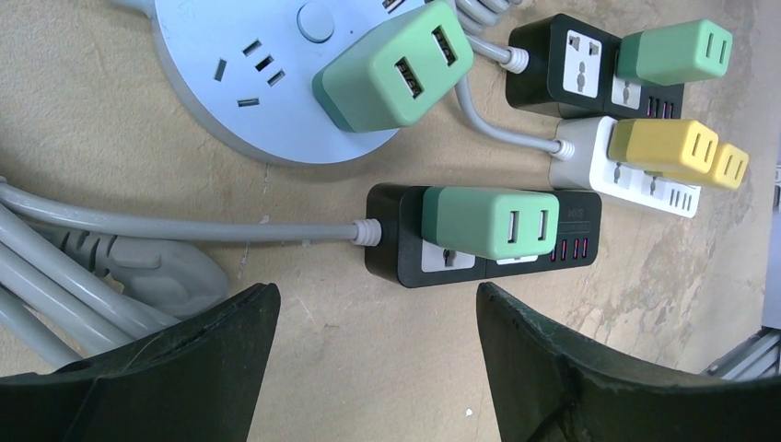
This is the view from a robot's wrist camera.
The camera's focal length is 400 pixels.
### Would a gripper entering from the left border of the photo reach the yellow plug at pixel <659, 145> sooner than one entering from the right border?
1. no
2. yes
1. no

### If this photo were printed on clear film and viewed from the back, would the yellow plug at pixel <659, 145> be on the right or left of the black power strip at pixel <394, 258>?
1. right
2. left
2. left

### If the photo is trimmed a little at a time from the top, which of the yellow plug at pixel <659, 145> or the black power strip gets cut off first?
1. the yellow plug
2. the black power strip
1. the yellow plug

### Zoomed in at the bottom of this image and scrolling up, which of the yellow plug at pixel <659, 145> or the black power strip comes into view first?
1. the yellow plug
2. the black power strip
2. the black power strip

